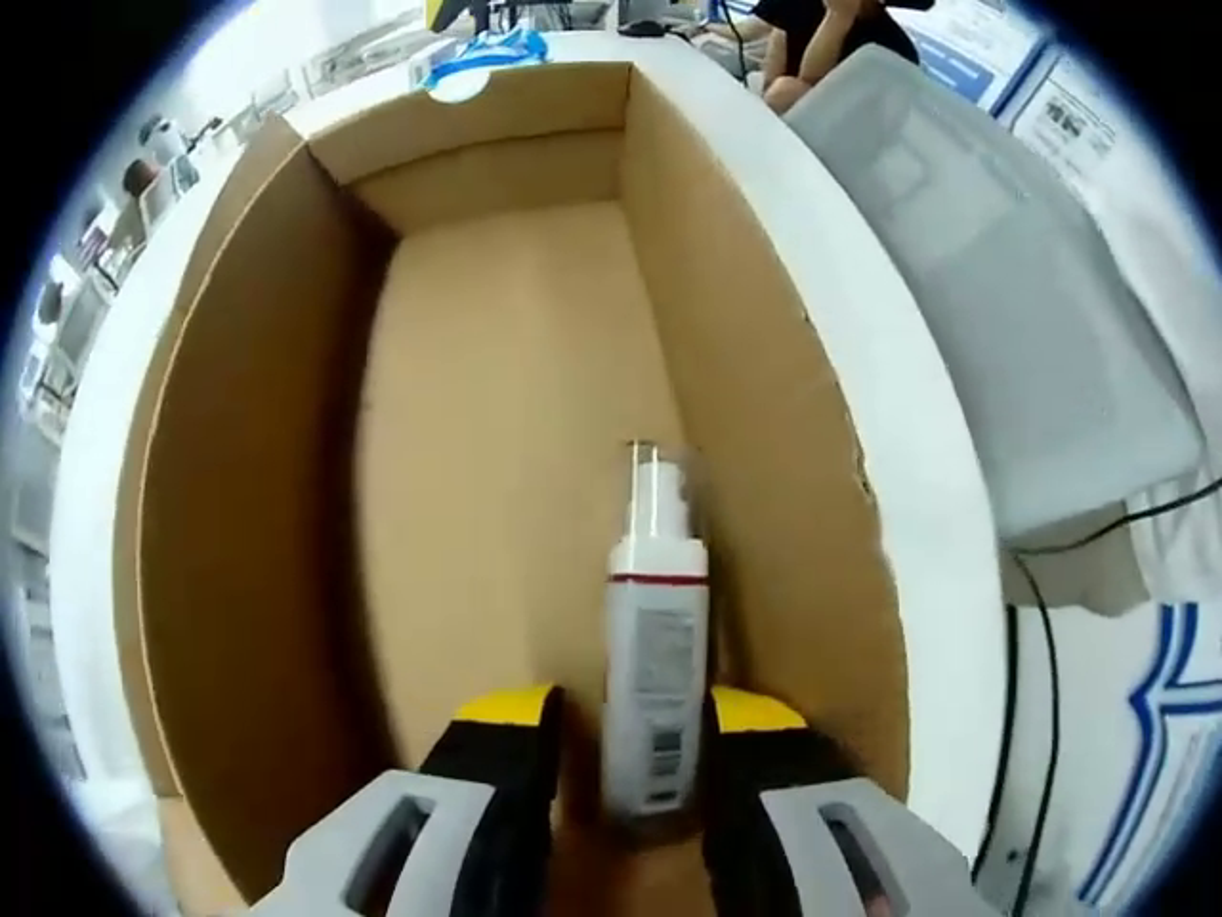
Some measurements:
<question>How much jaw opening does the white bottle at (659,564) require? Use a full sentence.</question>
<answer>From the image, the width of the white bottle at (659,564) is estimated at 1.0 in.</answer>
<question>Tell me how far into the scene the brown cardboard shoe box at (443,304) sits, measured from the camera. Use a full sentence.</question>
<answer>The range from the camera to the brown cardboard shoe box at (443,304) is 6.1 in.</answer>
